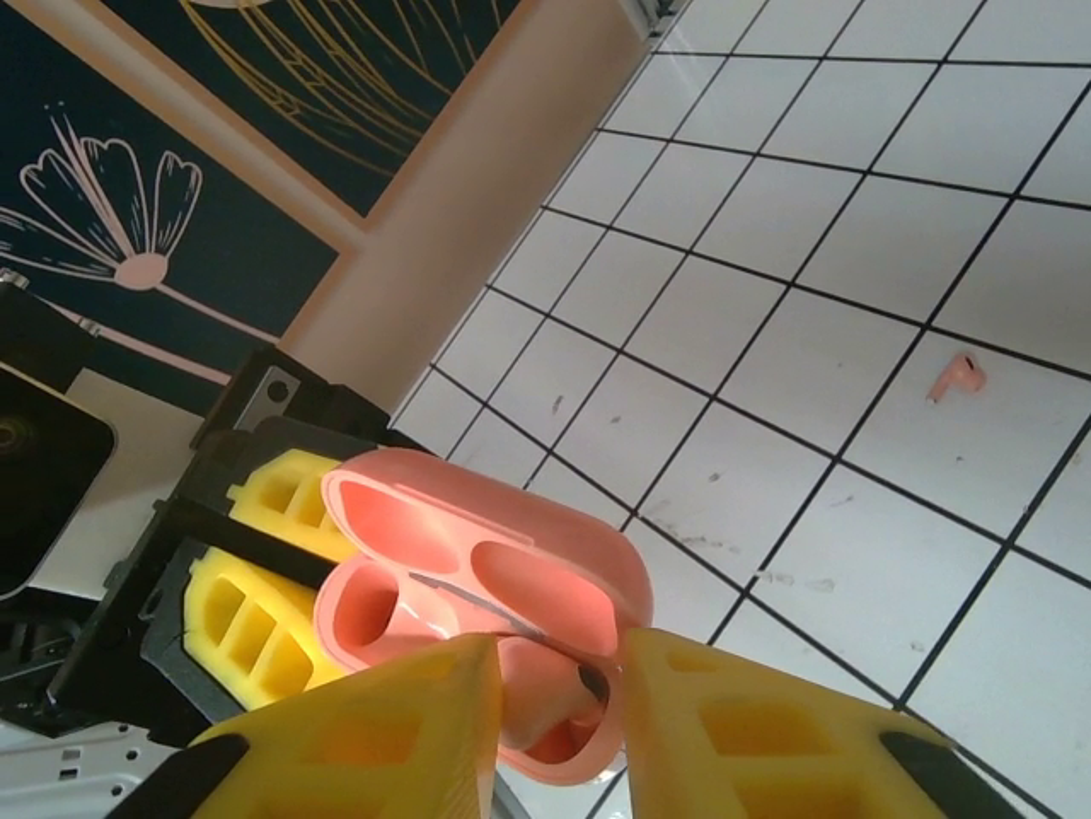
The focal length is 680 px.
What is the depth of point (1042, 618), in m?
0.324
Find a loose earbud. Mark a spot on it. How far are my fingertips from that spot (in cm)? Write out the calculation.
Where the fingertips would meet: at (559, 665), depth ≈ 9.3 cm
Loose earbud: at (960, 377), depth ≈ 39.0 cm
Ahead = object depth - fingertip depth = 39.0 - 9.3 = 29.7 cm
Right of the fingertips ≈ 24.0 cm
Down from the fingertips ≈ -5.7 cm
Straight-line distance = √(ahead² + right² + down²) = √(29.7² + 24.0² + (-5.7)²) = 38.6 cm
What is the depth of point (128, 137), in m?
0.535
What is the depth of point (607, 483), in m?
0.507
